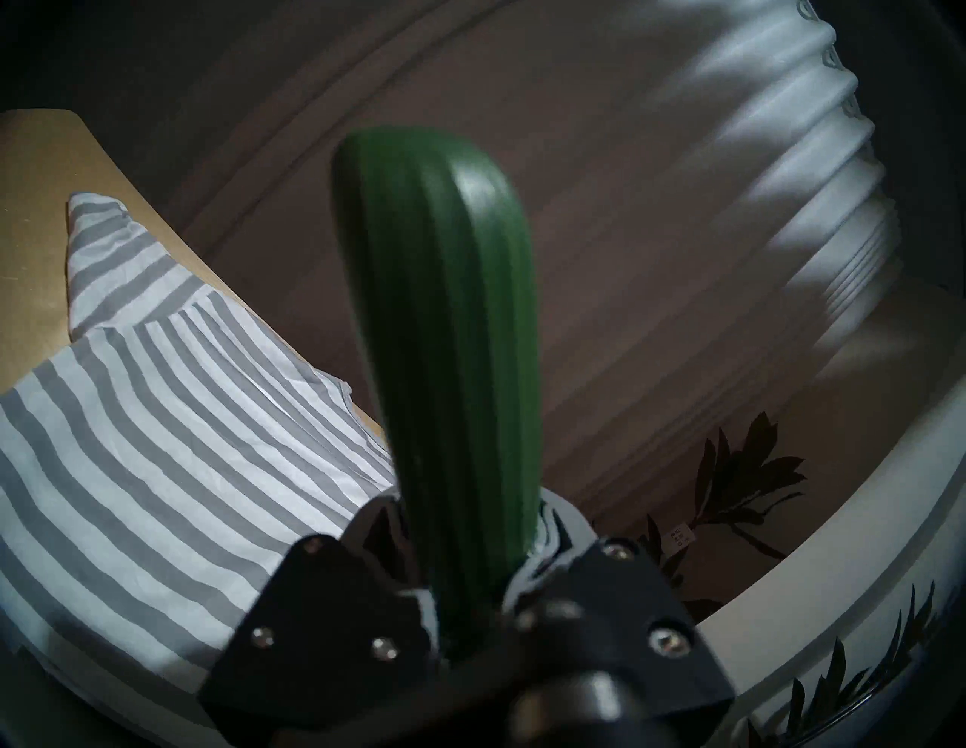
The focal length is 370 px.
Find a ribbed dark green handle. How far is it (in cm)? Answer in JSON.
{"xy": [434, 237], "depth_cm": 5.4}
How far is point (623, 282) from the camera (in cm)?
111.1
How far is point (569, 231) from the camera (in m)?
1.029
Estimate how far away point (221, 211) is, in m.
0.817
